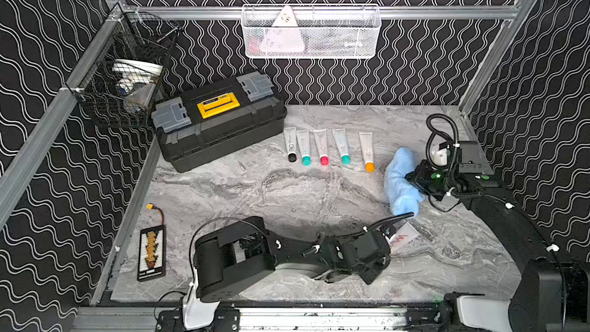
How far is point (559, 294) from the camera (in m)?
0.416
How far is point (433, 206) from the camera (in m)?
0.718
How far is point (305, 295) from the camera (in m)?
0.810
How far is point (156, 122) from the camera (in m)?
0.946
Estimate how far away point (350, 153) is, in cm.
108.7
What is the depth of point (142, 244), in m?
0.873
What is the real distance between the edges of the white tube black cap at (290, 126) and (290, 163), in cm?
15.4
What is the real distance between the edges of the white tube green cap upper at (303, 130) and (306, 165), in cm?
14.5
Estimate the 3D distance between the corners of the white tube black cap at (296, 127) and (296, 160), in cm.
14.4
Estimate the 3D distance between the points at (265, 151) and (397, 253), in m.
0.526
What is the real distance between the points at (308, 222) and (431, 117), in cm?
46.0
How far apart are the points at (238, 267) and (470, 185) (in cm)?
45.4
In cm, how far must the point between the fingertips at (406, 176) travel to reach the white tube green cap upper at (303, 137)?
38.9
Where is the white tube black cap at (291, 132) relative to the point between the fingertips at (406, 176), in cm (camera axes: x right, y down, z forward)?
-33.0, -13.0, 25.3
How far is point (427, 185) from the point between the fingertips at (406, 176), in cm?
11.2
